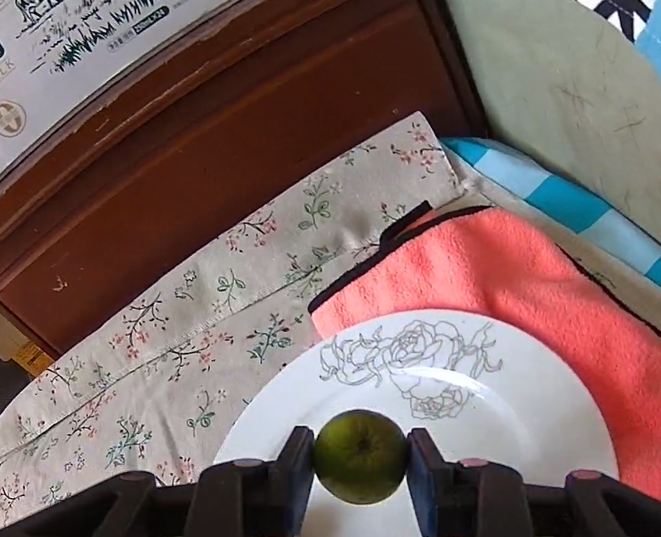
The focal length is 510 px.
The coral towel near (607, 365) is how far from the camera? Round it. 8 in
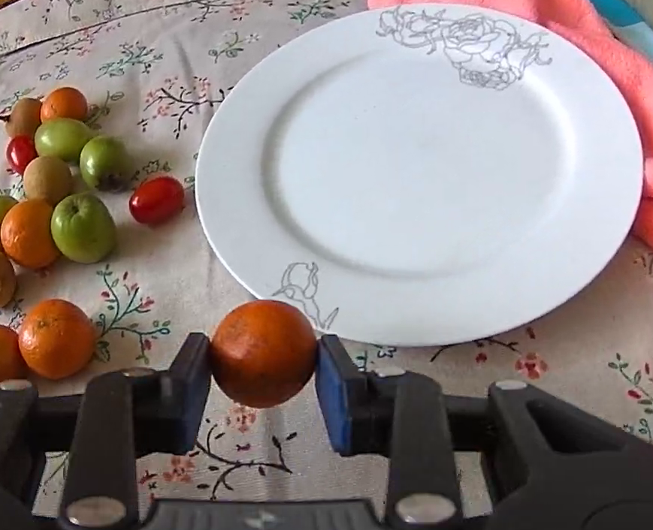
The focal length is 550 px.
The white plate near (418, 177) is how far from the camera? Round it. 10 in
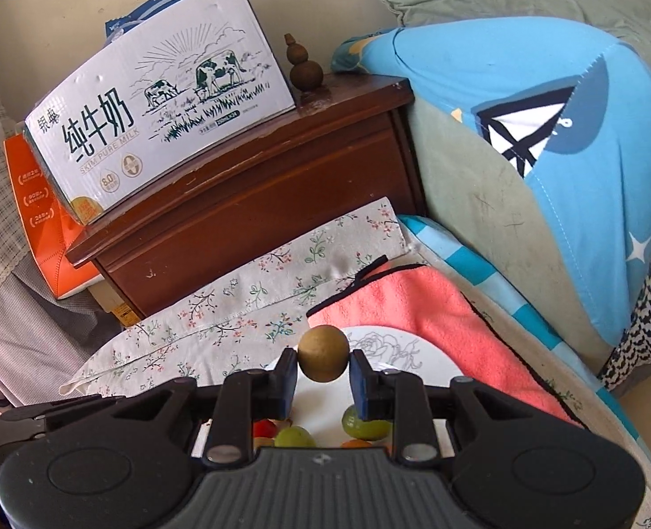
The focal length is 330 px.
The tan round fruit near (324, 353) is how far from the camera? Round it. 5 in
